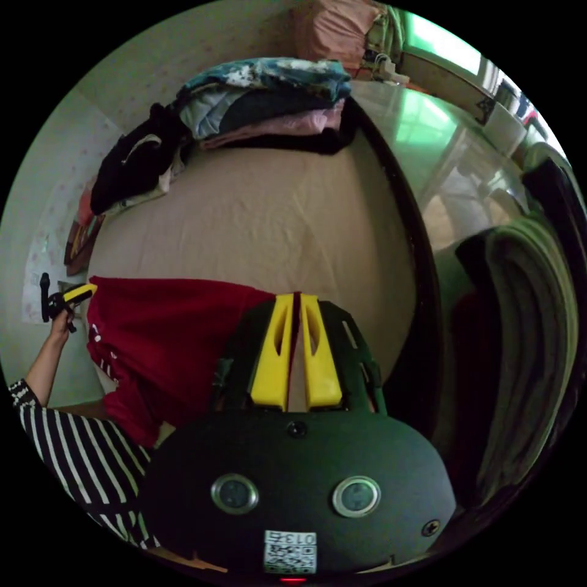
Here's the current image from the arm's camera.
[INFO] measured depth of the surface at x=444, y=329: 141 millimeters.
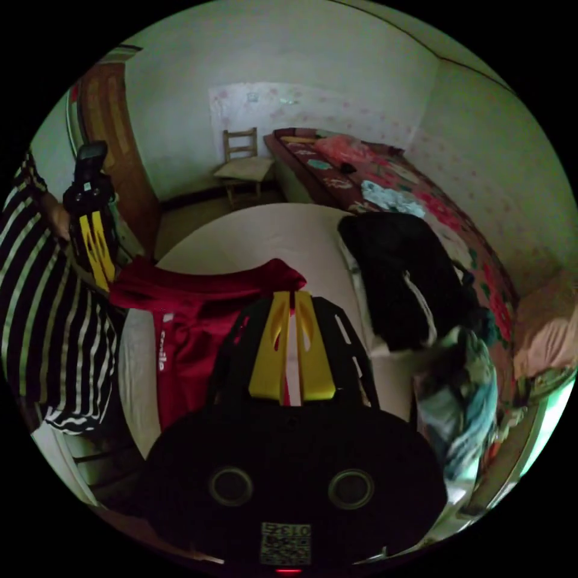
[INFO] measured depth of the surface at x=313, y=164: 978 millimeters.
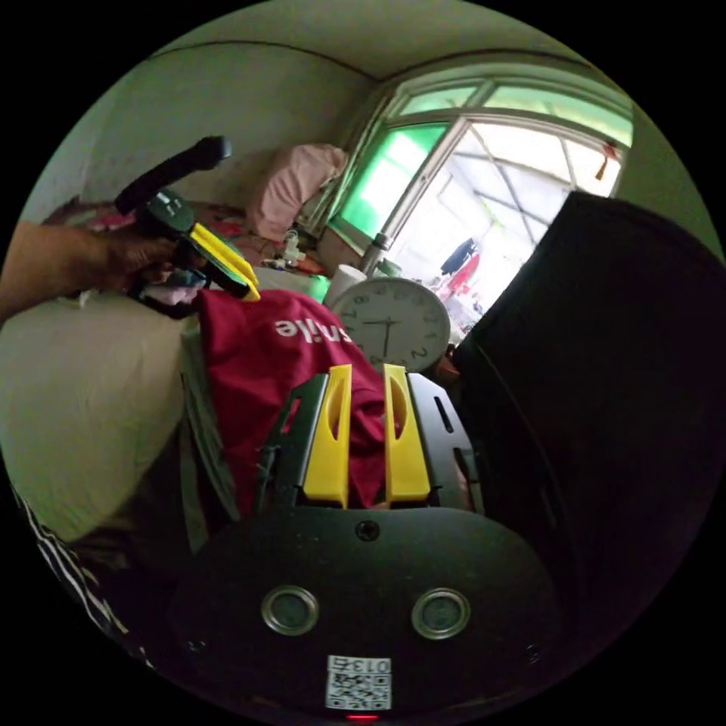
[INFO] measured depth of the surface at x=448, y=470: 64 millimeters.
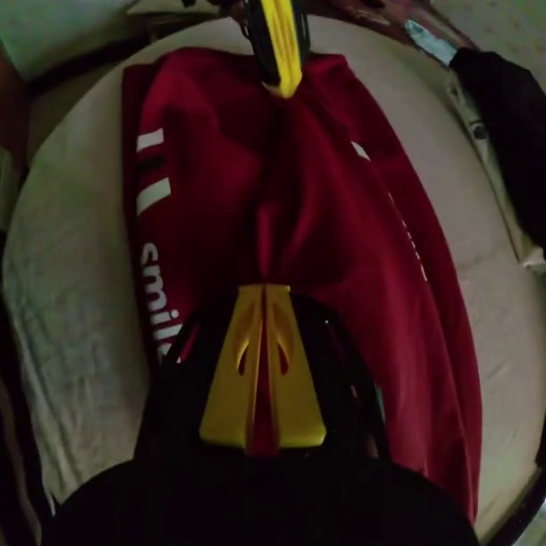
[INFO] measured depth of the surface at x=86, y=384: 148 millimeters.
